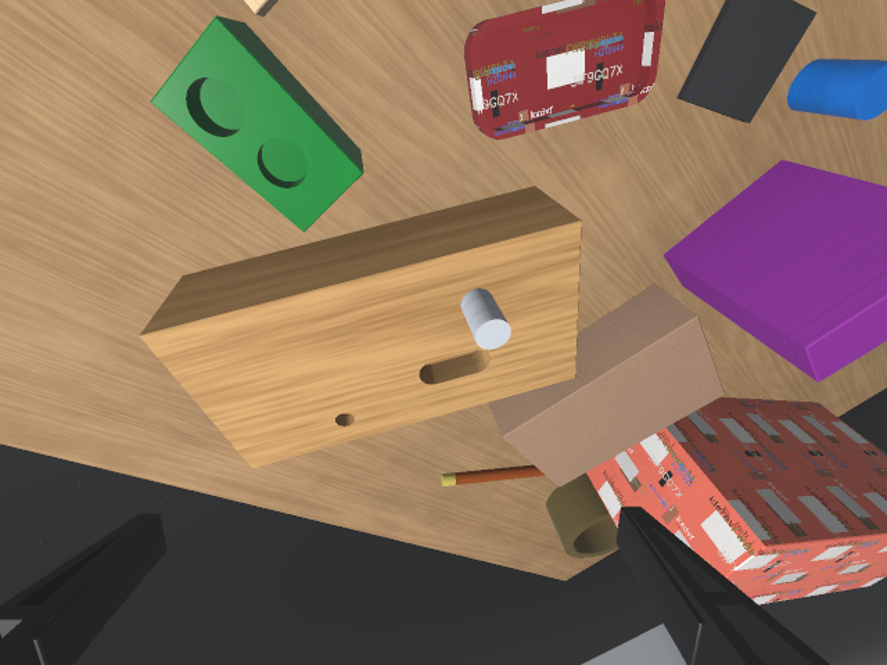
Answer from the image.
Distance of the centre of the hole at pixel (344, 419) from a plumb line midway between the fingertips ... 0.083 m
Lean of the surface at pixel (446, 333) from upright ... 90 degrees
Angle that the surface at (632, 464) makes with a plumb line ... 0 degrees
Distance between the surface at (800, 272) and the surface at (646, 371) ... 0.100 m
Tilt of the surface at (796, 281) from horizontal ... 90 degrees
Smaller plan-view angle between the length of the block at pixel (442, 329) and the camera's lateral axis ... 11 degrees
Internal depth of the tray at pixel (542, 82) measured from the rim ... 0.008 m
